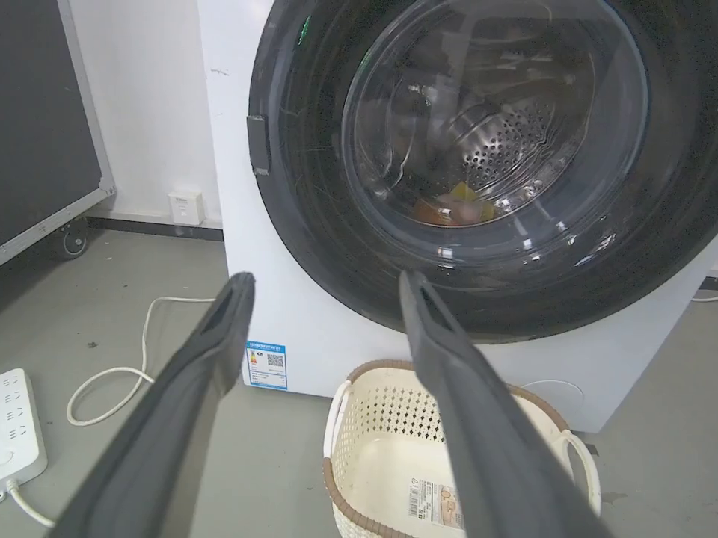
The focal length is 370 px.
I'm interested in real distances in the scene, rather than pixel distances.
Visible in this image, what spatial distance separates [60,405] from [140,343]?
0.586 feet

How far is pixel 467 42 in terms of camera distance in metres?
0.366

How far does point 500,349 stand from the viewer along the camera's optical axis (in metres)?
0.538

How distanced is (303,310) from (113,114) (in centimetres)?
88.5

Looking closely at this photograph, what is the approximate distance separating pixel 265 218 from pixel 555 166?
35.3 cm

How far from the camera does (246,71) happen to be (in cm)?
37.0

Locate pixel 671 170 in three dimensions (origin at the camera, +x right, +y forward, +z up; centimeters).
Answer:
(30.3, 36.2, 9.5)

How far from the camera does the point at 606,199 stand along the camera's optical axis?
1.346ft

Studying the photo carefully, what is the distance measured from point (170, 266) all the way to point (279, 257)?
66.4 centimetres

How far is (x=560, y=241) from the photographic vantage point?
17.33 inches

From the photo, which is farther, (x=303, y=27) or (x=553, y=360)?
(x=553, y=360)

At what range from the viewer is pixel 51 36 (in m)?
0.767

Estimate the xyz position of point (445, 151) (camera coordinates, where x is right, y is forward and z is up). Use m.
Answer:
(0.102, 0.439, 0.139)

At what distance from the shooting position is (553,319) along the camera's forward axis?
0.446 metres

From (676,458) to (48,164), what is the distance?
4.675 feet

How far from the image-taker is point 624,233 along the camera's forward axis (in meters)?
0.398

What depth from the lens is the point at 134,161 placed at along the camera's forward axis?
102.7 centimetres

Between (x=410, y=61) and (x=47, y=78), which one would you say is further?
(x=47, y=78)

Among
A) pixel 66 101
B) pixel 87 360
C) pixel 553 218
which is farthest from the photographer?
pixel 66 101

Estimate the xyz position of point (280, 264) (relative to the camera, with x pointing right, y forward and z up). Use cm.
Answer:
(-10.7, 49.6, 0.6)

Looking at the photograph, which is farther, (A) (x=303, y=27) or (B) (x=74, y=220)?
(B) (x=74, y=220)

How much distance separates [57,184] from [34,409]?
0.577 metres

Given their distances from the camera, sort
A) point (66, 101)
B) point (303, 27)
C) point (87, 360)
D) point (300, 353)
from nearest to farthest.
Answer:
point (303, 27), point (300, 353), point (87, 360), point (66, 101)
